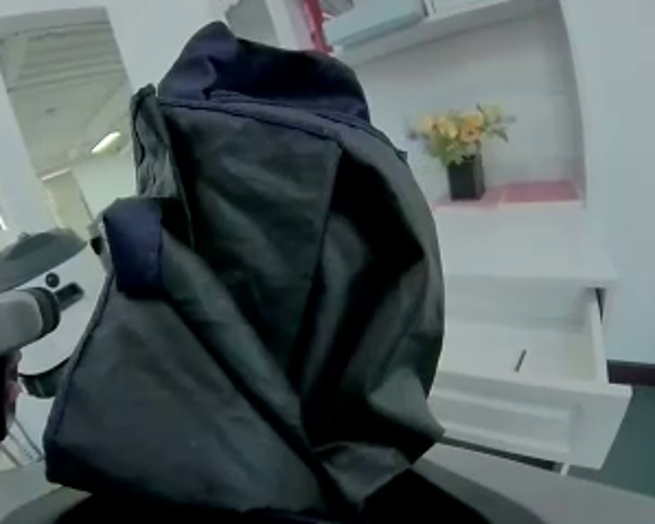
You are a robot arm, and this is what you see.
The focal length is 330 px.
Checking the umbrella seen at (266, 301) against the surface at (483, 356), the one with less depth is the umbrella seen at (266, 301).
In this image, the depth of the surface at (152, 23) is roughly 138.7 cm.
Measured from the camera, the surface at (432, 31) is 81.4 cm away.
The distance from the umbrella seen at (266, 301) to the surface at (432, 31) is 103.6 cm.
